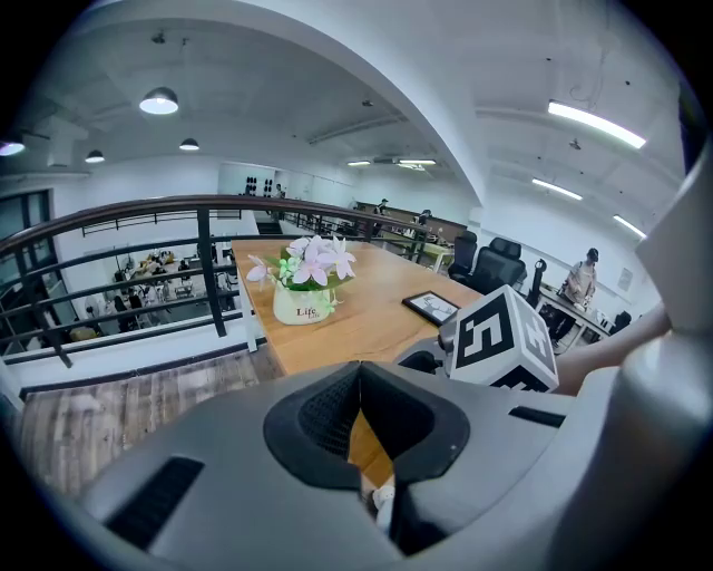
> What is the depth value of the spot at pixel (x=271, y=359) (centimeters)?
103.3
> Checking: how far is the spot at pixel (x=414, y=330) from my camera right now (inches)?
16.2
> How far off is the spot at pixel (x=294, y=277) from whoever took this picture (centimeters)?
25.2
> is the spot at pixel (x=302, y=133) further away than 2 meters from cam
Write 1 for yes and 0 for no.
1
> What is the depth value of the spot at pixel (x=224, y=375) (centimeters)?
81.7
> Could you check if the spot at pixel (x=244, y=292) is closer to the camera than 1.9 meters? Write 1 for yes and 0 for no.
1
